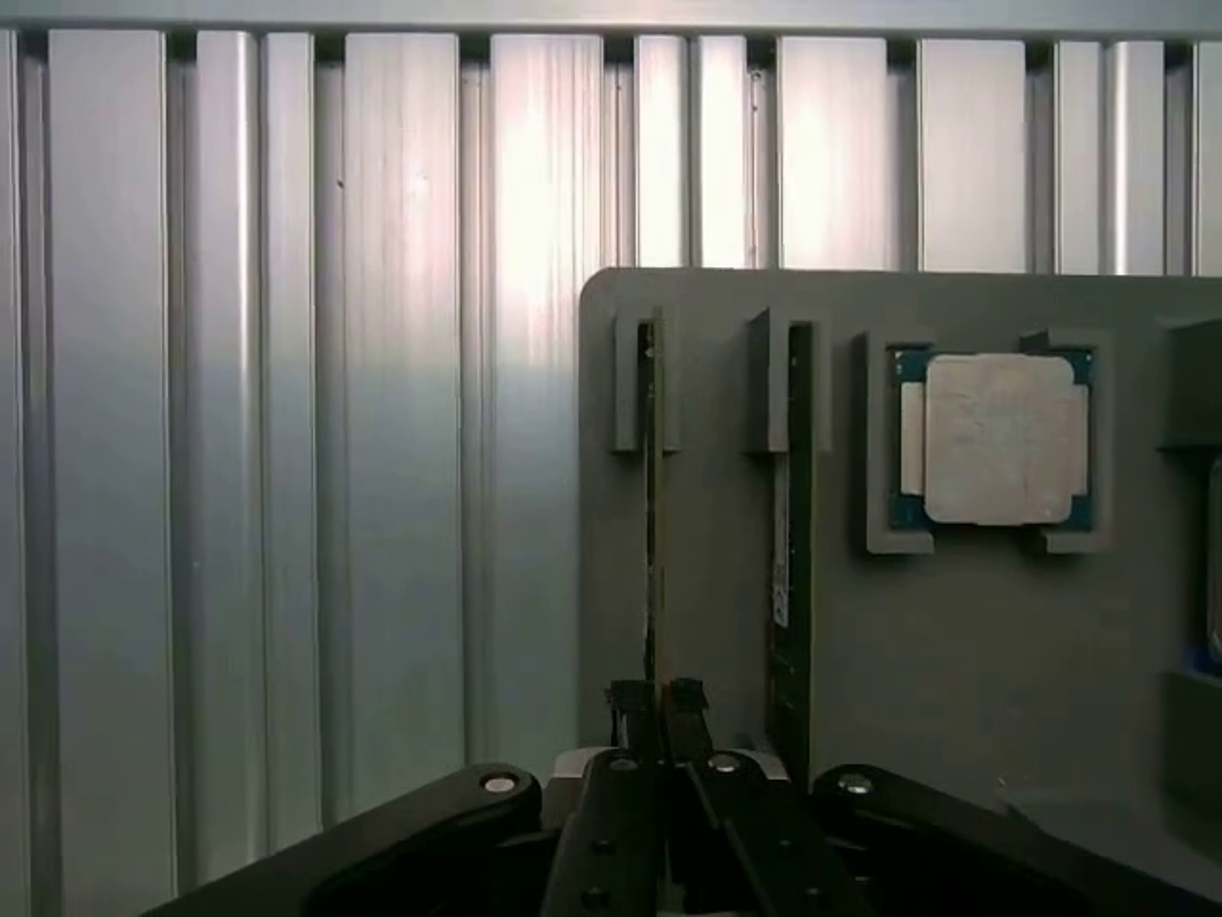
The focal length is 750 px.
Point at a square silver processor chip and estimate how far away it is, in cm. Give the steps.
Pixel: (1003, 411)
Edge pixels: (1006, 354), (1006, 524)
Size in pixels = 524 - 354 = 170 px
Actual size ~ 4.3 cm
Distance = focal length * actual size / size in pixels = 750 * 4.3 / 170 = 19.0 cm
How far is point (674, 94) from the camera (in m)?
0.208
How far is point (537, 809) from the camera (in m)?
0.101
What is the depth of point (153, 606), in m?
0.203
